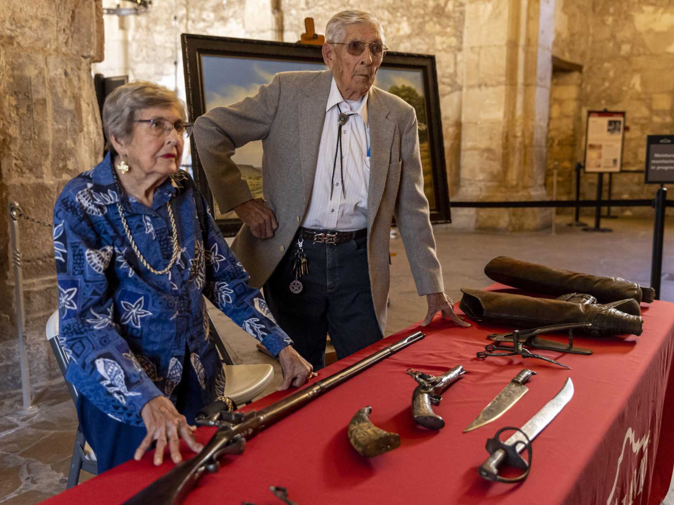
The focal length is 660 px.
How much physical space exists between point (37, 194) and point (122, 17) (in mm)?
9872

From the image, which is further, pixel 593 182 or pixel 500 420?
pixel 593 182

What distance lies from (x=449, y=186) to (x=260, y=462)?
937 centimetres

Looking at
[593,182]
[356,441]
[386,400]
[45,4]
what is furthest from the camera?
[593,182]

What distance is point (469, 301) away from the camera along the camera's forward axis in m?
2.30

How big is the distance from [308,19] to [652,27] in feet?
30.5

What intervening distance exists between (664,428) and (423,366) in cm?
106

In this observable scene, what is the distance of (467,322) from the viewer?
7.46 ft

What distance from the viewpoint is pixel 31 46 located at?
3599 millimetres

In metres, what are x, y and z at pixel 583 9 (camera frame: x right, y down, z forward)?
(4.19, -4.13, 11.33)

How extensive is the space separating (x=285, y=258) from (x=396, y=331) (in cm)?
259

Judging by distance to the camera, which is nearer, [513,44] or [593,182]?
[513,44]

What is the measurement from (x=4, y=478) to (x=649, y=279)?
571cm

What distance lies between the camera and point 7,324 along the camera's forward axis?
369 cm

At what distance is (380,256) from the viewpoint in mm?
2379

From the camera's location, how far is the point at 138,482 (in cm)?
116

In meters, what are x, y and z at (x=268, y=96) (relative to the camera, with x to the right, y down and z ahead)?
(-0.25, -0.56, 2.38)

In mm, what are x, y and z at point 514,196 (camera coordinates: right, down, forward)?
(2599, -819, 9734)

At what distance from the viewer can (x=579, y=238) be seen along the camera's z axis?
907 cm

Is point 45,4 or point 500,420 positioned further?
point 45,4

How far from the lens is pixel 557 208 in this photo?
1214 cm

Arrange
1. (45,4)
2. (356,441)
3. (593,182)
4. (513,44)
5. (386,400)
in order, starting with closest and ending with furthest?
(356,441) < (386,400) < (45,4) < (513,44) < (593,182)

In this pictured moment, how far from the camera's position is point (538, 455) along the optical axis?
1286mm
